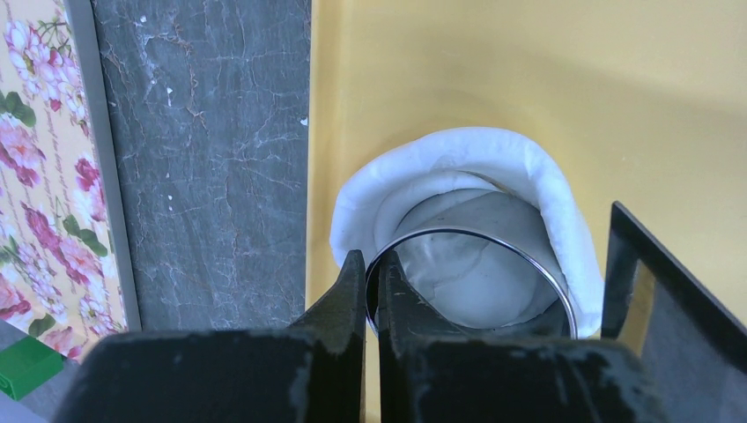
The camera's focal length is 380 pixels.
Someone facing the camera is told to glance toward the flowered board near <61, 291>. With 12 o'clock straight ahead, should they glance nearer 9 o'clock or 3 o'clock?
3 o'clock.
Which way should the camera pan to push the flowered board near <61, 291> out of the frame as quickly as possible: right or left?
Right.
